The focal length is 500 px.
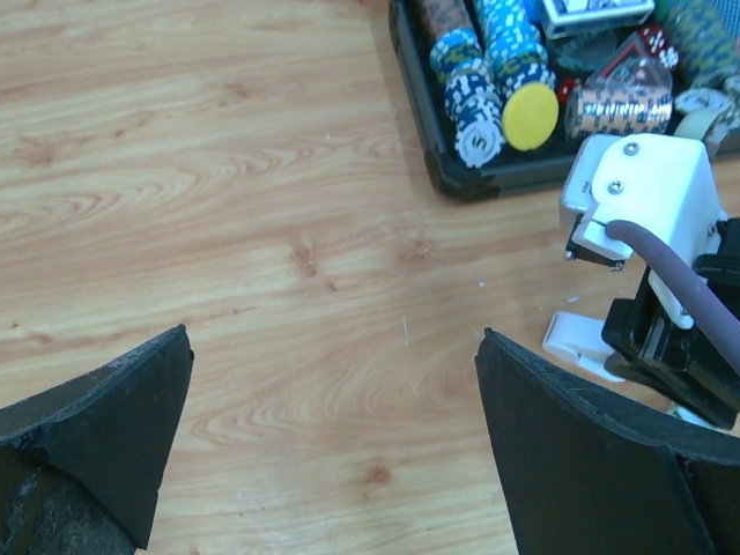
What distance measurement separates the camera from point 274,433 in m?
0.348

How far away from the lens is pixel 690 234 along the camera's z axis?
210mm

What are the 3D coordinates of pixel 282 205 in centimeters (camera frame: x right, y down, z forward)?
(-7.3, -6.0, 41.3)

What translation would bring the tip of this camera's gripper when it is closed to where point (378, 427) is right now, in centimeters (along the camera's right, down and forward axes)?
(1.6, 8.7, 20.4)

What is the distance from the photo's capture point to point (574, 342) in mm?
348

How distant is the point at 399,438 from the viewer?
1.149 feet

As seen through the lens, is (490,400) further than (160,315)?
No

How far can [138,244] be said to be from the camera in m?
0.395

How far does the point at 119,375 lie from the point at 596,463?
0.091 m

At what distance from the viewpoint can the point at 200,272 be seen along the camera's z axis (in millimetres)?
389

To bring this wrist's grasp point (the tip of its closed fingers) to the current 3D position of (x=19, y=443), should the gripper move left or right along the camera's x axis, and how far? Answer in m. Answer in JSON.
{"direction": "left", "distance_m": 0.038}

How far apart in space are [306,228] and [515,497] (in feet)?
1.026

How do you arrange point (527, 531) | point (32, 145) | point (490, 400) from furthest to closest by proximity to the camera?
point (32, 145)
point (490, 400)
point (527, 531)

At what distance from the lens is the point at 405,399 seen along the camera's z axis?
36.0cm

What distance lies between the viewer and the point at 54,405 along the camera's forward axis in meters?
0.084

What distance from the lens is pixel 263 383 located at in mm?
360

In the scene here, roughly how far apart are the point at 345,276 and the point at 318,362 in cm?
7.0

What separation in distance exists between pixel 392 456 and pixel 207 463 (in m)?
0.129

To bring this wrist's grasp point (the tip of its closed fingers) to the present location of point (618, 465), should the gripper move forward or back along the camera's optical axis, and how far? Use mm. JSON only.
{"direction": "back", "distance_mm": 71}

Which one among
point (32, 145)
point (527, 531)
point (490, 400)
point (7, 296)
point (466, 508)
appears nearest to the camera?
point (527, 531)

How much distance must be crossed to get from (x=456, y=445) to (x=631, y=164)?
0.222 metres

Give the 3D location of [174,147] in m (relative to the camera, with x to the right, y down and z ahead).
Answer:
(-0.173, -0.114, 0.429)

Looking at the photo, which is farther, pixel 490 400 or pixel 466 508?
pixel 466 508

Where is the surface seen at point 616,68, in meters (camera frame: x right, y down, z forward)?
(0.204, -0.173, 0.427)

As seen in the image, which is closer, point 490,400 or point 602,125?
point 490,400

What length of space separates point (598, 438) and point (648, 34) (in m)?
0.473

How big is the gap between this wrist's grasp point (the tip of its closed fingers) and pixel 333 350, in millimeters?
225
